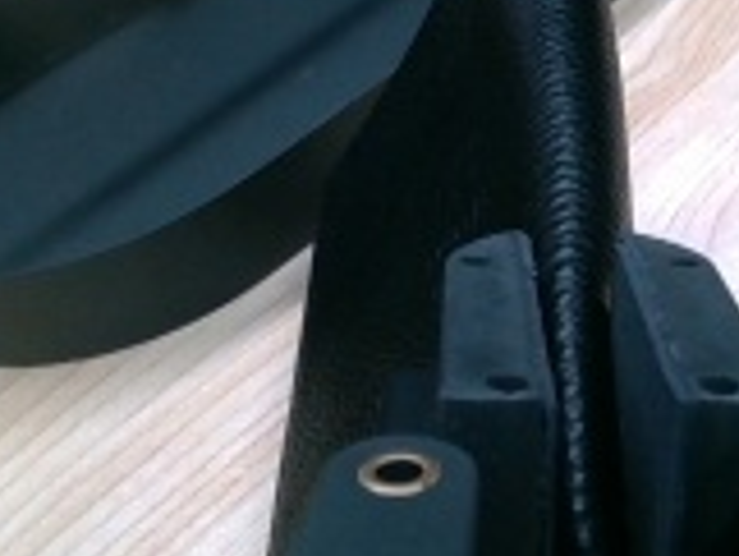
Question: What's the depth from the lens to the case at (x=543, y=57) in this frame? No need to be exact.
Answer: Around 16 cm

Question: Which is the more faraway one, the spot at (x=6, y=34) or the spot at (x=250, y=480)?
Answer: The spot at (x=6, y=34)

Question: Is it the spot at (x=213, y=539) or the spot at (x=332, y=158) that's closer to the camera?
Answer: The spot at (x=213, y=539)

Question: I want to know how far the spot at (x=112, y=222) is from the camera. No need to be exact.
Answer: Around 29 cm

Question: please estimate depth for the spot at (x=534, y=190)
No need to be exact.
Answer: Around 13 cm

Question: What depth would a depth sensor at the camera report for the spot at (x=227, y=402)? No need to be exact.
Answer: Around 23 cm

